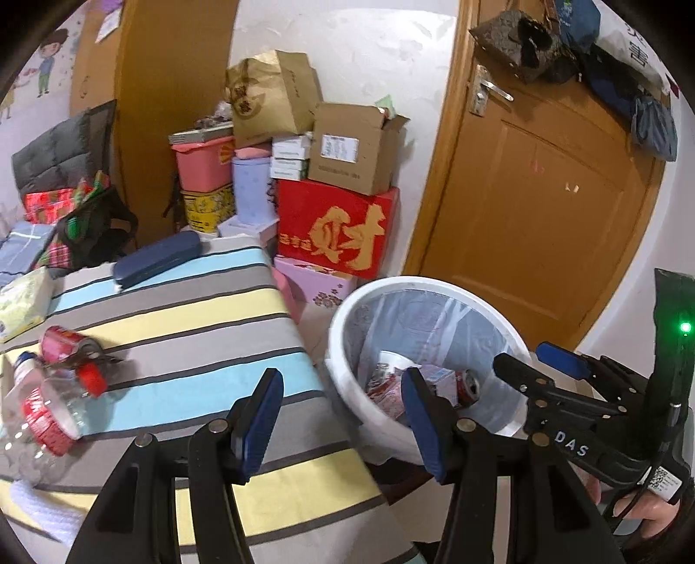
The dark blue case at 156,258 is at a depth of 292 millimetres.
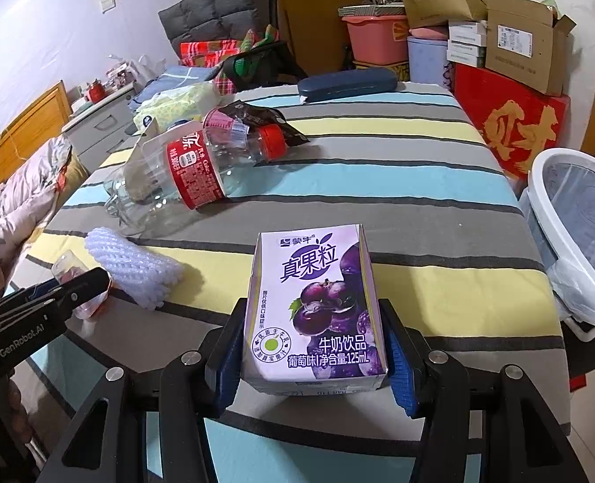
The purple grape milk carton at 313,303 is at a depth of 97 millimetres.
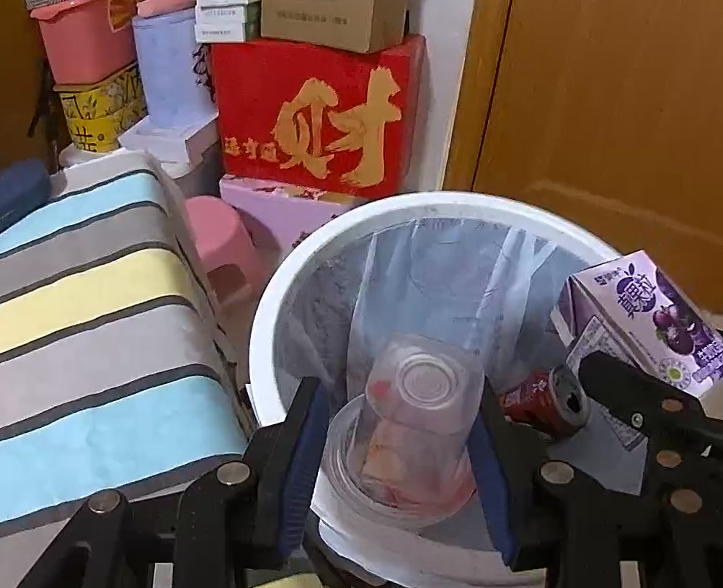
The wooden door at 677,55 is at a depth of 551 millimetres.
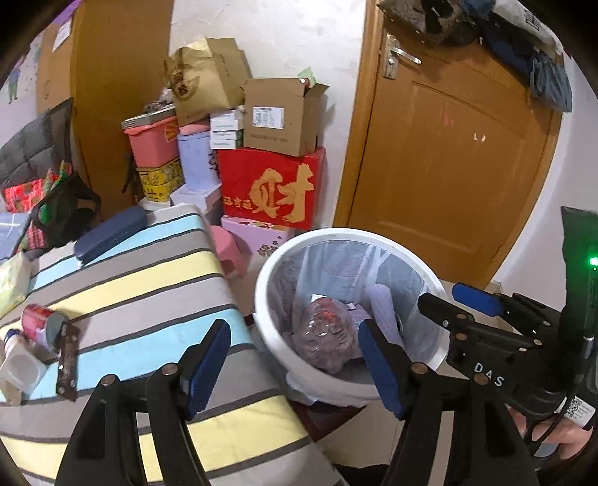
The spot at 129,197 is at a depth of 845 millimetres.
